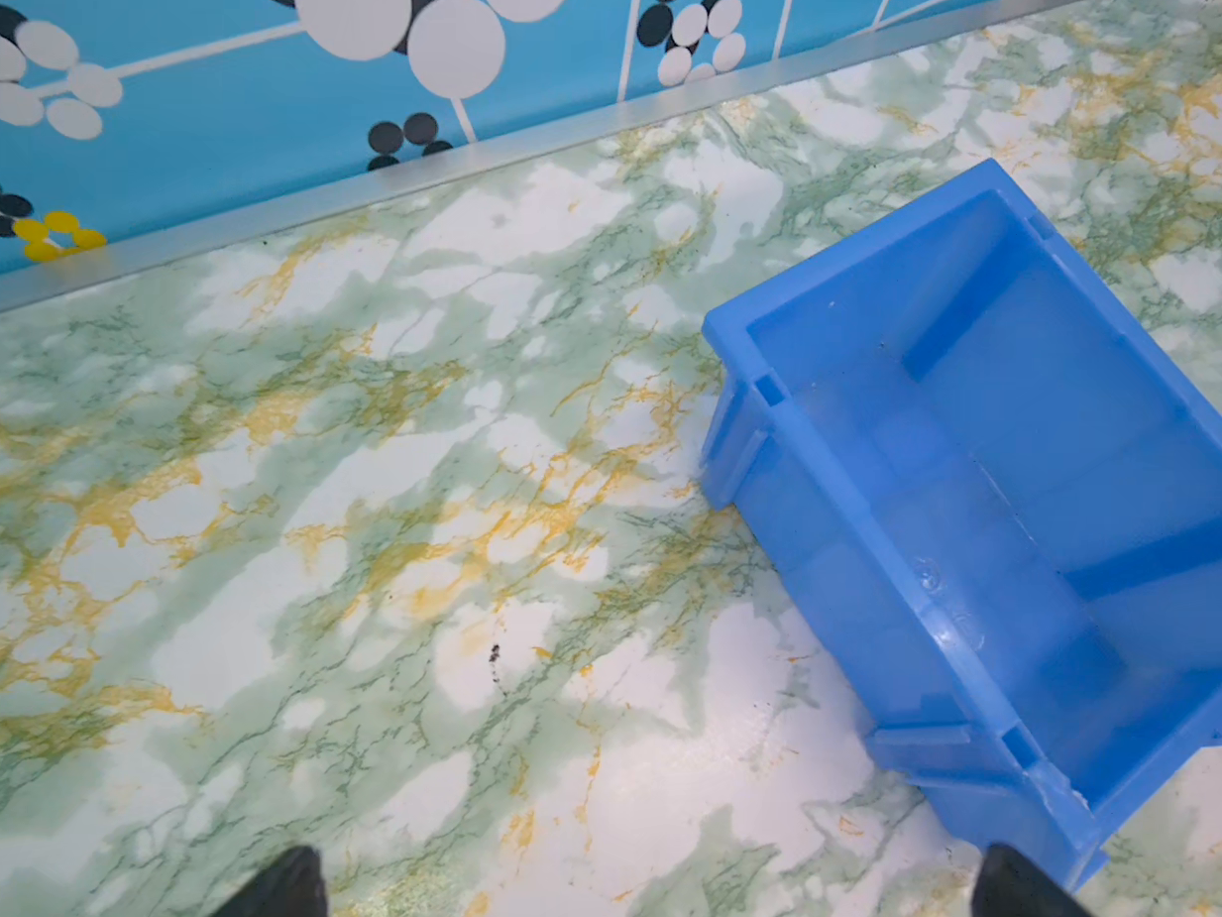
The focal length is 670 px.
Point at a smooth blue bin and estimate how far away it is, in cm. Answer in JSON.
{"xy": [1062, 579], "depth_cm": 34.5}
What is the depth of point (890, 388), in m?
0.367
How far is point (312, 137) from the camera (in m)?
0.374
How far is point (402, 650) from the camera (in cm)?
30.4
